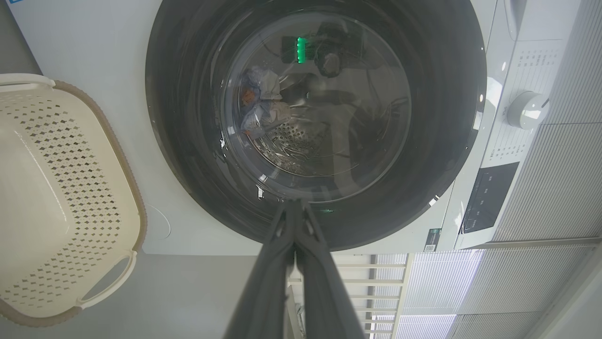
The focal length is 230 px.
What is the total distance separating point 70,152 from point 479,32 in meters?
0.625

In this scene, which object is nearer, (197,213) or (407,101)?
(407,101)

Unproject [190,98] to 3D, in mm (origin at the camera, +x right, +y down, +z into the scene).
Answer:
(-161, -95, 330)

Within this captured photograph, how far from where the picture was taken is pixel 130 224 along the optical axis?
408 millimetres

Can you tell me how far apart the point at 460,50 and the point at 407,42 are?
0.206 ft

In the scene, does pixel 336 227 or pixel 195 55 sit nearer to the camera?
pixel 195 55

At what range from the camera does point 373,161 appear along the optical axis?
1.286 feet

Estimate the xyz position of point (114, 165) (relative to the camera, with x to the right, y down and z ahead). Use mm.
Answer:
(-321, 3, 383)

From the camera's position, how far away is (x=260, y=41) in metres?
0.328

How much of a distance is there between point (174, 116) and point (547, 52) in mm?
531

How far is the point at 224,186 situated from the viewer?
1.311ft

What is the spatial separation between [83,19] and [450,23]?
0.509m

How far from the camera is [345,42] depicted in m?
0.327

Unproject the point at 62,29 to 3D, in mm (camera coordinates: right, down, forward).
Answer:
(-374, -210, 332)

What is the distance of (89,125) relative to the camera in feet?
1.155

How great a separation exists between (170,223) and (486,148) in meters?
0.613

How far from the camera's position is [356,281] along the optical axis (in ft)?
5.433

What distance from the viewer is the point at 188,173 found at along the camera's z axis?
14.74 inches

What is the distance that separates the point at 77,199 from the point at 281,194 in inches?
14.72

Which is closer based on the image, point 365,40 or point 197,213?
point 365,40

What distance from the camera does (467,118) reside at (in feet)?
1.015
